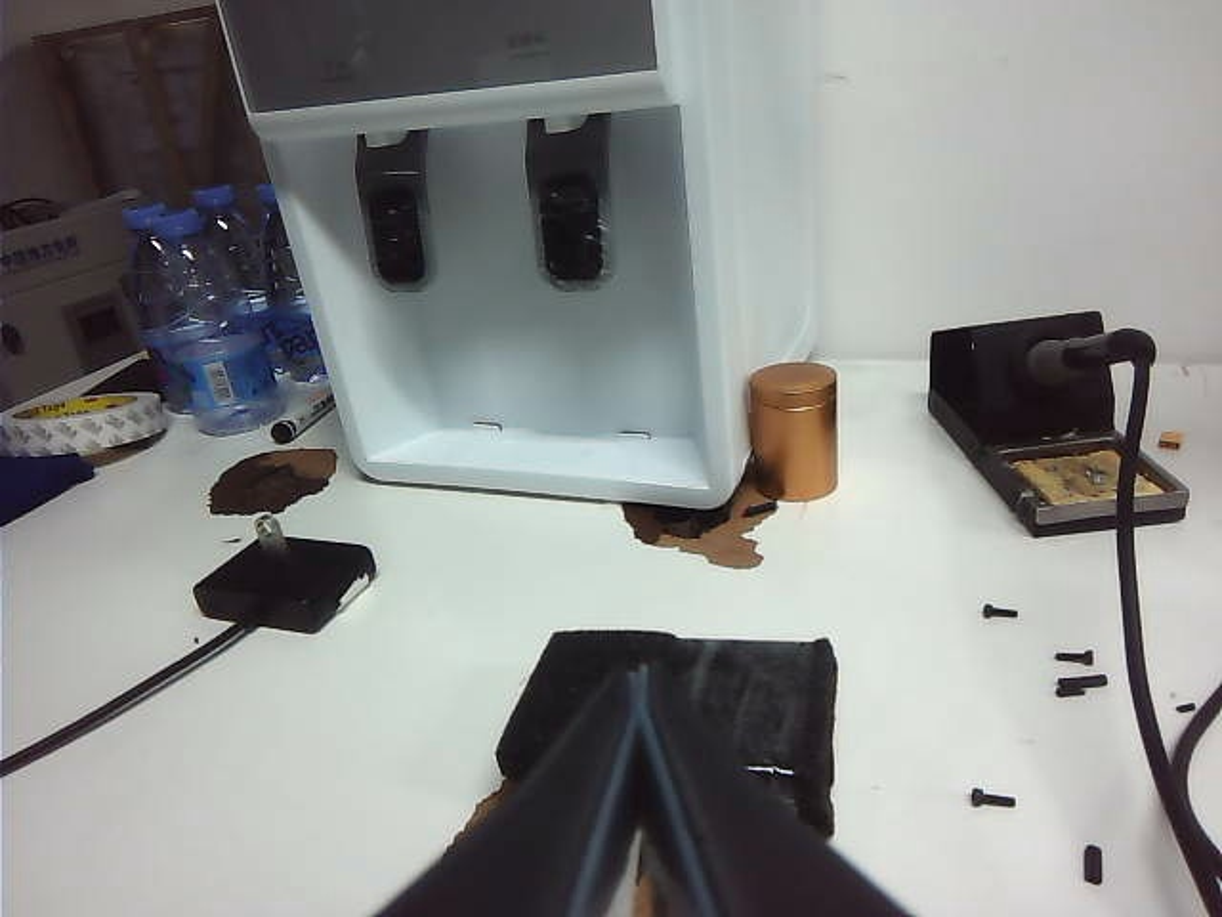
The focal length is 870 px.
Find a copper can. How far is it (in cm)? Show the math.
Pixel: (791, 392)
Edge pixels: (791, 363), (794, 499)
Span in pixels = sqrt((794 - 791)^2 + (499 - 363)^2) = 136 px
Physical span: about 7.4 cm
Depth = focal length * physical span / span in pixels = 870 * 7.4 / 136 = 47.3 cm
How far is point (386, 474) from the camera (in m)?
0.543
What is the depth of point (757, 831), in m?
0.065
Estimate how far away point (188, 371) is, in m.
0.651
